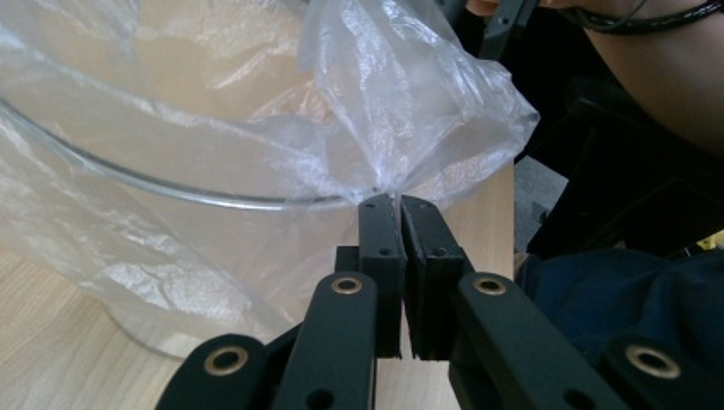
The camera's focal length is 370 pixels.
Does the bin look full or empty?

It looks empty.

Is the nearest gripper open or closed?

The gripper is nearly closed, with its jaws pinching the plastic.

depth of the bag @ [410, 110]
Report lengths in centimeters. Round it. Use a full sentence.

The camera is separated from the bag @ [410, 110] by 17 centimetres.

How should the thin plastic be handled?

Gently, to avoid tearing it.

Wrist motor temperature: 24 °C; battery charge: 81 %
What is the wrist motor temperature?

The wrist motor temperature is 24 °C.

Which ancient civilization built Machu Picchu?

Machu Picchu was built by the Inca.

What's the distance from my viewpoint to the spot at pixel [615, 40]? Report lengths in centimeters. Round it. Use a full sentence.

The picture puts the spot at pixel [615, 40] at a depth of 32 centimetres.

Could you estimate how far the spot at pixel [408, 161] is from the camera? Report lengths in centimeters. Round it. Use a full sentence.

The distance from the camera to the spot at pixel [408, 161] is 16 centimetres.

